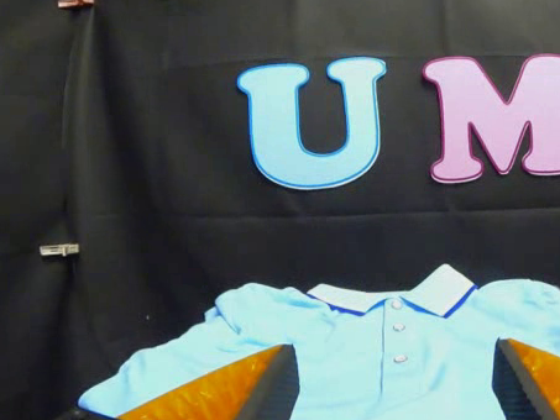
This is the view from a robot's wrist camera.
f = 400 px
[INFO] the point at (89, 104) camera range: 93.0 centimeters
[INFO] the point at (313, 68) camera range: 81.4 centimeters
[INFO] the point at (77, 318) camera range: 95.0 centimeters
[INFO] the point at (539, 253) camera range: 75.3 centimeters
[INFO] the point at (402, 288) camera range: 84.3 centimeters
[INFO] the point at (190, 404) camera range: 11.2 centimeters
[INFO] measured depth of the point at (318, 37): 80.2 centimeters
